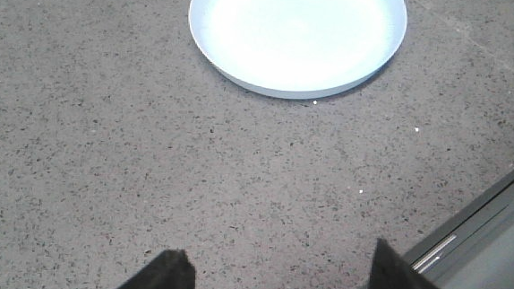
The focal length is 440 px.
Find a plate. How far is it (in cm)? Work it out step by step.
Position in the image: (286, 42)
Edge pixels: (196, 42), (400, 42)
Apparent size = 400 - 196 = 204 px
Physical size ~ 16.6 cm
Depth = focal length * physical size / apparent size = 440 * 16.6 / 204 = 35.8 cm
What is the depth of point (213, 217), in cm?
29.6
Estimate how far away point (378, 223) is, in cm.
29.3
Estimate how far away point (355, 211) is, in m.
0.298
